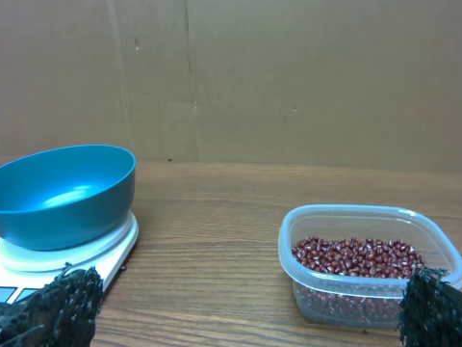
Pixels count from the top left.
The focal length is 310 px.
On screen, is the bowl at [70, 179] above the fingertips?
Yes.
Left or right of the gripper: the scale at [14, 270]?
Left.
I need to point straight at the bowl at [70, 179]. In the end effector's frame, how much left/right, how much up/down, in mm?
Left 255 mm and down 115 mm.
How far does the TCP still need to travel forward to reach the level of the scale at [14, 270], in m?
Approx. 0.176 m.
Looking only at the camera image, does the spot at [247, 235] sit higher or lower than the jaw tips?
Higher.
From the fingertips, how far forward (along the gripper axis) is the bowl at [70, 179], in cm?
Approx. 30.9 cm.
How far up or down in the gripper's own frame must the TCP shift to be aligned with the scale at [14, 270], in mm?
Down 154 mm.
